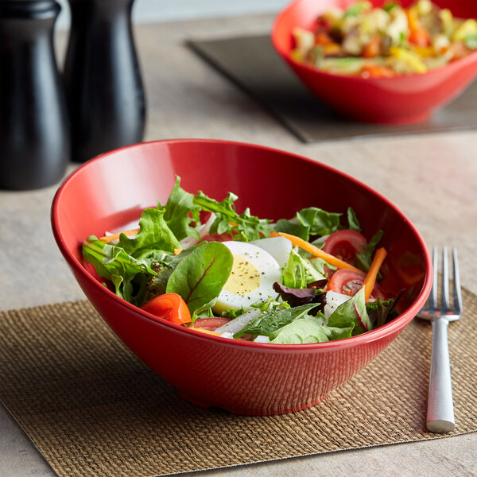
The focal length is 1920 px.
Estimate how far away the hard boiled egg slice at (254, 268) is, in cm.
130.4
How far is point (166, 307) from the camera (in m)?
1.260
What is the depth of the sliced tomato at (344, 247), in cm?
135.3
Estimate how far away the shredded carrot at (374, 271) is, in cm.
132.5
